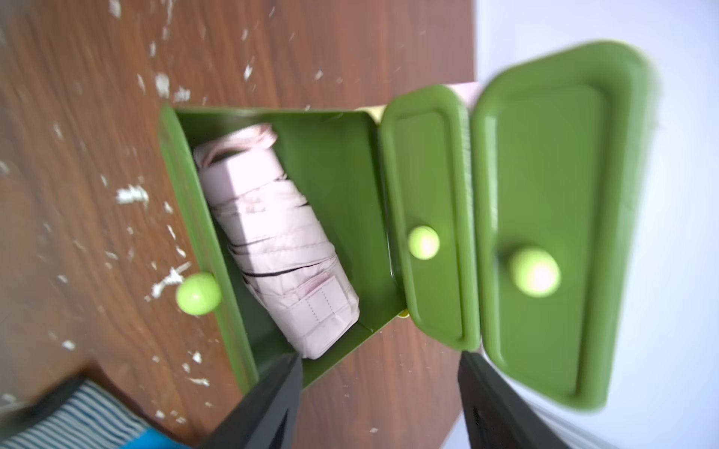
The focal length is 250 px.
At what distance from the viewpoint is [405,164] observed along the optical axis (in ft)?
0.633

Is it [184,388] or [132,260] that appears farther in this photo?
[184,388]

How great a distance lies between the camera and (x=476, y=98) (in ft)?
0.484

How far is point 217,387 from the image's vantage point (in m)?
0.213

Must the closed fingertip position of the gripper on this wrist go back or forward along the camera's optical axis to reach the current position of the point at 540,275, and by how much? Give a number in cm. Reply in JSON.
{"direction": "forward", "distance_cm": 4.5}

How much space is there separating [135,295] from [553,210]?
264mm

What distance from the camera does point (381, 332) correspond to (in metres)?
0.372

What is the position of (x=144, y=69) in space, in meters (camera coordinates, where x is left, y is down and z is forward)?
(0.147, -0.095, 0.164)

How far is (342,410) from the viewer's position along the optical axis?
327mm

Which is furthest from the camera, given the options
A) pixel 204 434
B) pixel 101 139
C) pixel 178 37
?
pixel 204 434

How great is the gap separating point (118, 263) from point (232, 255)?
66 millimetres

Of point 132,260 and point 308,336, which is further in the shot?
point 308,336

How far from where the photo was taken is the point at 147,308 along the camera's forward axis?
0.572ft

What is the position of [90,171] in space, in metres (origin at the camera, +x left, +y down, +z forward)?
(0.167, -0.030, 0.150)

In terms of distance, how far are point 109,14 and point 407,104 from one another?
0.189 meters

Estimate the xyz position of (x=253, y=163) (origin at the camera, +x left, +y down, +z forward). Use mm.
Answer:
(82, -41, 179)

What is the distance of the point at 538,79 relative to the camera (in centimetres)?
12.3

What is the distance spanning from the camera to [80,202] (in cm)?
14.8

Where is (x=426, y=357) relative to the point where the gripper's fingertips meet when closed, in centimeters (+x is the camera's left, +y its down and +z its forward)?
(-11.4, 19.1, 39.6)

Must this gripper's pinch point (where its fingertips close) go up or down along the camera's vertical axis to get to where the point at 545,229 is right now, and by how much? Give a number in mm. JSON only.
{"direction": "up", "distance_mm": 48}

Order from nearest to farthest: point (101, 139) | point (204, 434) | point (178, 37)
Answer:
point (101, 139) → point (178, 37) → point (204, 434)

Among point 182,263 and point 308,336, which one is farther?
point 308,336

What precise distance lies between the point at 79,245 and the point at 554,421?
2.683 ft

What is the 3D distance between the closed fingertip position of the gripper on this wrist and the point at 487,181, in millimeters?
119

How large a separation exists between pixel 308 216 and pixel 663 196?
50.4 cm

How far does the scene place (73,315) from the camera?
0.150m

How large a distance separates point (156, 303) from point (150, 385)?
0.056 m
